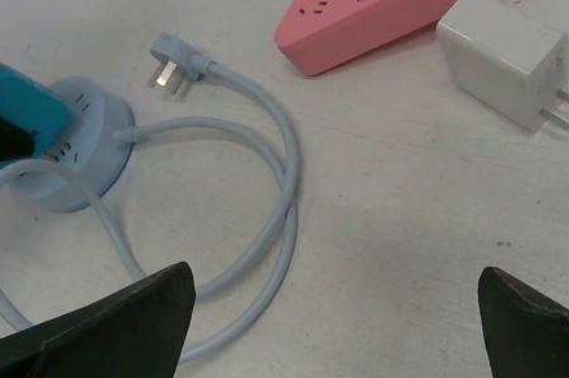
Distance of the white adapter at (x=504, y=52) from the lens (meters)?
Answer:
About 0.223m.
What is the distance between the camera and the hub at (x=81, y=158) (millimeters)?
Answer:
I'd say 347mm.
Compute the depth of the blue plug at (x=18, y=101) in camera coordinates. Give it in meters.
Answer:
0.313m from the camera.
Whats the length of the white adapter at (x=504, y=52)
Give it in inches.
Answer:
Estimated 3.0in.
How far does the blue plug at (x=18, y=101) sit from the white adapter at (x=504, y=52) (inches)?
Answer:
Straight line: 11.6in.
